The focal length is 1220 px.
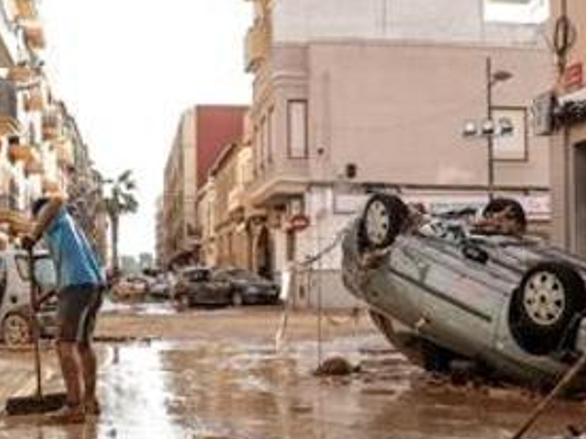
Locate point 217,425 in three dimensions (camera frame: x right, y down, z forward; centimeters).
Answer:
(-58, 157, 926)

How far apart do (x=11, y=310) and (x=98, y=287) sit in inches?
411

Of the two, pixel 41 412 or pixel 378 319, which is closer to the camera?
pixel 41 412

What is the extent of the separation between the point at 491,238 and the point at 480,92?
3142 centimetres

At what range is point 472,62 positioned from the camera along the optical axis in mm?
42765

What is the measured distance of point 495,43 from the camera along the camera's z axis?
4596cm

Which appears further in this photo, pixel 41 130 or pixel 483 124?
pixel 41 130

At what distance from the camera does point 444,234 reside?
12018mm

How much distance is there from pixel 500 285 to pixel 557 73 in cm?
731

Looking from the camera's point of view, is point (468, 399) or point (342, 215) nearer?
point (468, 399)

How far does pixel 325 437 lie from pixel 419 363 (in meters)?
5.18

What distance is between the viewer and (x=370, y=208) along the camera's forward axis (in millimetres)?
12924

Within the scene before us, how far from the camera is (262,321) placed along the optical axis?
29.2 meters

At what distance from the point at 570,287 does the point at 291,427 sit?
2.76 meters

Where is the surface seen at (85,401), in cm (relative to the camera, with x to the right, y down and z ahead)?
(-160, 141, 940)

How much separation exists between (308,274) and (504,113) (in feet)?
34.7

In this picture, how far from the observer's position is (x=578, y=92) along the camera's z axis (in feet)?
54.3

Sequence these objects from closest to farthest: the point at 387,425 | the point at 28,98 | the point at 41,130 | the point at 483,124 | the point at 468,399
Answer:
the point at 387,425 < the point at 468,399 < the point at 483,124 < the point at 28,98 < the point at 41,130

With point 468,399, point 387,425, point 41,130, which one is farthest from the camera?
point 41,130

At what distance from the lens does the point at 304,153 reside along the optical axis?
40934 mm

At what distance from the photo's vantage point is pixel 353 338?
845 inches

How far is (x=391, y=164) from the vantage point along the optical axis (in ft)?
136

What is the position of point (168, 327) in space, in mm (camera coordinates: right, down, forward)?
(-2685, 2350, 26385)
